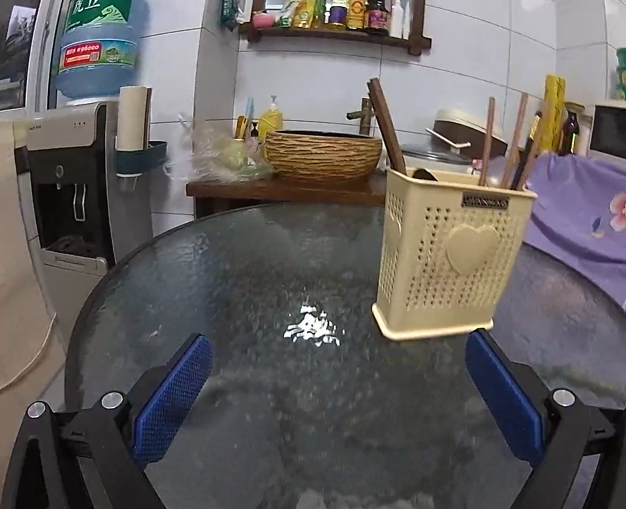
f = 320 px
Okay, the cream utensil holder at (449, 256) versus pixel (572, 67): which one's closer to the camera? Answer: The cream utensil holder at (449, 256) is in front.
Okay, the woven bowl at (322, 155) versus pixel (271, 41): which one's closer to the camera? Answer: The woven bowl at (322, 155) is in front.
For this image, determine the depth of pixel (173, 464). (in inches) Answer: It's about 6.2 inches away.
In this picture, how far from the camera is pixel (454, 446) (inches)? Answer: Depth: 7.1 inches.
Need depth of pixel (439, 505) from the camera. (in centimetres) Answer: Pixel (439, 505) sits about 13.8 centimetres away.
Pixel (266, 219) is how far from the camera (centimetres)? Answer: 61.4 centimetres, roughly.
